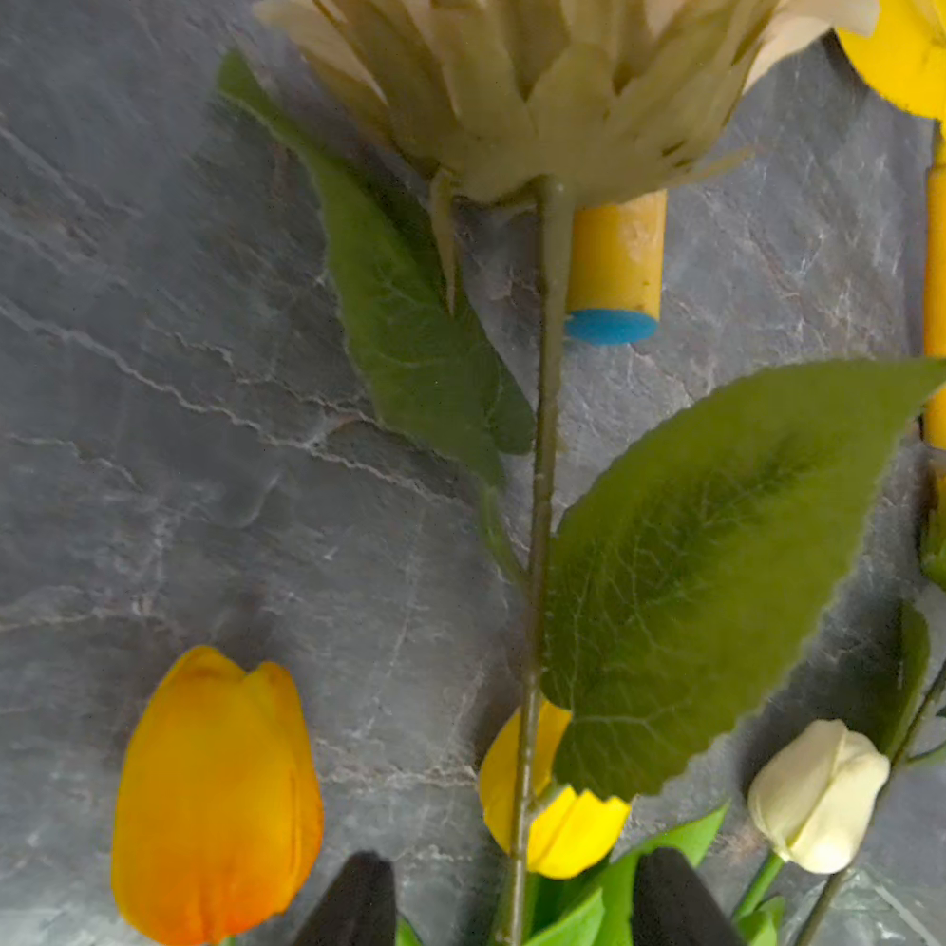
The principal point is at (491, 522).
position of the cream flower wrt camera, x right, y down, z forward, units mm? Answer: [7, -57, 88]
